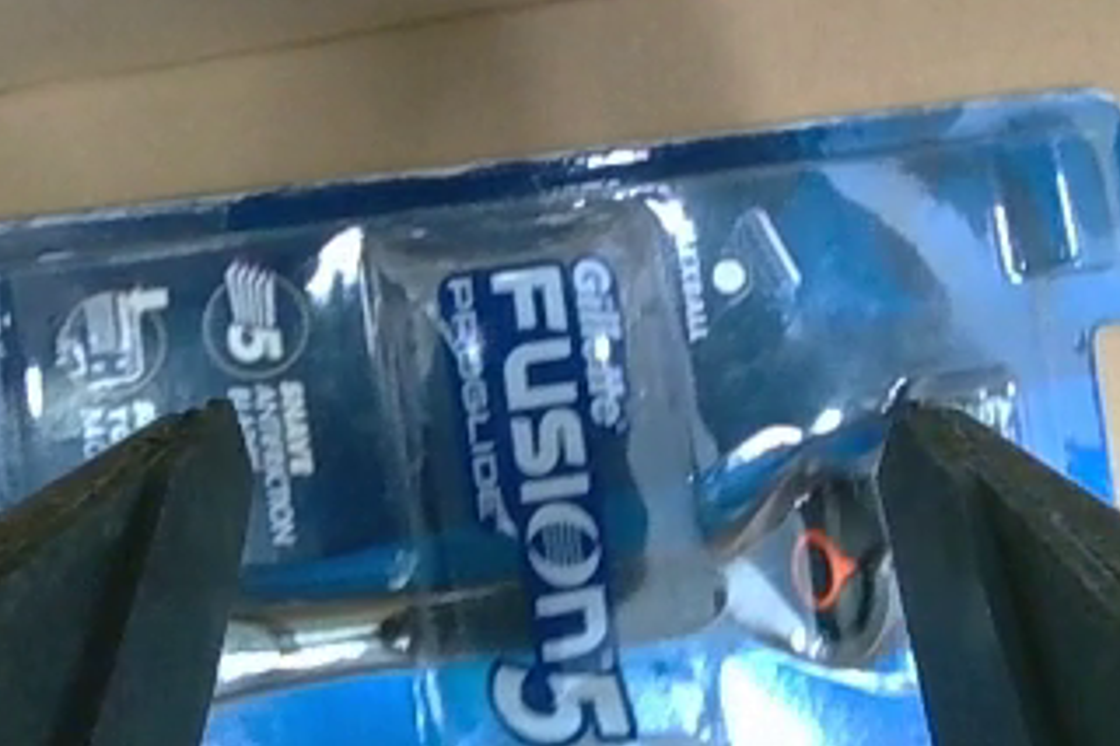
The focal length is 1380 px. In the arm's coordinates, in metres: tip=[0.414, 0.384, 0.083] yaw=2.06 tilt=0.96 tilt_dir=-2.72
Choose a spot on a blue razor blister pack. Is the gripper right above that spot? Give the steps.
Blue razor blister pack: pixel (558, 397)
Where the gripper would land: (541, 432)
Offset right in the image: about 0.002 m
Offset up in the image: about 0.004 m
Image right, in the arm's axes = (cos(yaw), sin(yaw)) = (cos(2.06), sin(2.06)) = (-0.470, 0.883)
Image up, in the arm's axes = (-sin(yaw), cos(yaw)) = (-0.883, -0.470)
Move = offset right * image right + offset up * image up = 0.002 * (-0.470, 0.883) + 0.004 * (-0.883, -0.470) = (-0.004, 0.000) m
Target = tip + move = (0.414, 0.384) + (-0.004, 0.000) = (0.410, 0.384) m
Distance to move = sqrt((-0.004)^2 + 0.000^2) = 0.004 m
Lined up (within 0.02 m)? 0.004 < 0.02, so yes
